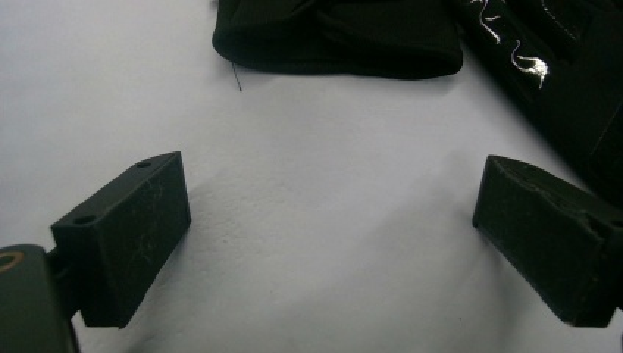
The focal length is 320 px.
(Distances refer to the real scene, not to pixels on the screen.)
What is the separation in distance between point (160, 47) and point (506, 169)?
0.129 m

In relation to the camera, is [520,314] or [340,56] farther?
[340,56]

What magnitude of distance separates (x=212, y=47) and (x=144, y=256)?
91 millimetres

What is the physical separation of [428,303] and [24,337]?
8.7 cm

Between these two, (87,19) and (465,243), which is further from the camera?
(87,19)

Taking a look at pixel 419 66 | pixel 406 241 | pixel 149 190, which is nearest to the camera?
pixel 149 190

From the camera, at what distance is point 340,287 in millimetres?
91

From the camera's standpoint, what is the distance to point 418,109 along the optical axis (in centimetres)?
11.9

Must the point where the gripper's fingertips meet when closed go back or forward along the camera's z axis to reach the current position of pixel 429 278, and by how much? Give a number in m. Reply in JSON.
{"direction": "back", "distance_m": 0.019}

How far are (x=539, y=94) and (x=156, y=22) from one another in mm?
152

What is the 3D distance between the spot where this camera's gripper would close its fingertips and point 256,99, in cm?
4.4

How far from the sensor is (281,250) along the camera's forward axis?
0.311 ft

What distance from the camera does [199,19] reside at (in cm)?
13.5

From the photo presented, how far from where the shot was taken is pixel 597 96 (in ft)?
0.328

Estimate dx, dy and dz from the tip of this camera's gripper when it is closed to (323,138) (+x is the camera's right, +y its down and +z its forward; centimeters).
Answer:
(-0.6, -1.5, 0.0)

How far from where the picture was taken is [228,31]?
11.3cm

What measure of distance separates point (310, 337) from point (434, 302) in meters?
0.036

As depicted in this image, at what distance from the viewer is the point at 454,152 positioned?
0.112 metres

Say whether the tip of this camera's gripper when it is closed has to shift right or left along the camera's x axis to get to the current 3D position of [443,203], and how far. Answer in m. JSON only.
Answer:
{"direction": "right", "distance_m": 0.033}

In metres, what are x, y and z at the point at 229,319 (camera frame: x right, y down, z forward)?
(-0.022, 0.039, 0.086)

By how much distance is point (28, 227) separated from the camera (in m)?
0.096

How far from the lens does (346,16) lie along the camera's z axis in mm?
118

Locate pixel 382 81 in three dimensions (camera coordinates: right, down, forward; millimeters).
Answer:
(28, -37, 124)

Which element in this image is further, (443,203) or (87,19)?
(87,19)

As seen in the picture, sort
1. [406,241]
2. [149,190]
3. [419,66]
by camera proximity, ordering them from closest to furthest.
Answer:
[149,190]
[406,241]
[419,66]

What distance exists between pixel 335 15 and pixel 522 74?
72 mm

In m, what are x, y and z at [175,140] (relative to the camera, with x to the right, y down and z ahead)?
(-0.047, -0.013, 0.110)
